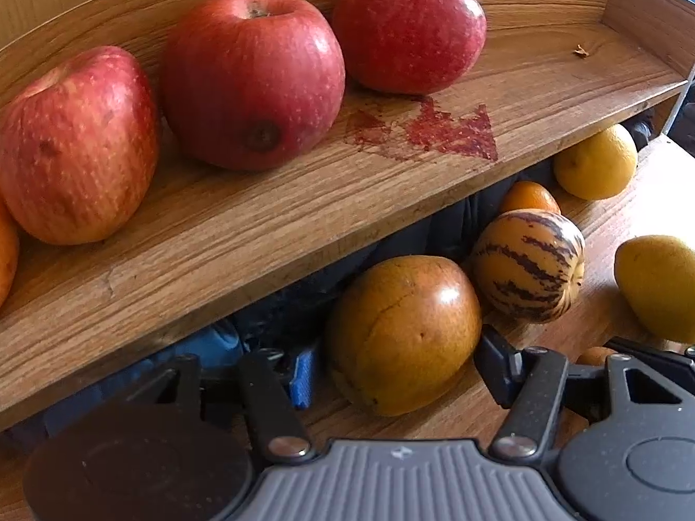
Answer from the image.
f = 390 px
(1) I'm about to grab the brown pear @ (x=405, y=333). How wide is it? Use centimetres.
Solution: About 4.8 centimetres
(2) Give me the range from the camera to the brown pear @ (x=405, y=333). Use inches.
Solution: About 4.8 inches
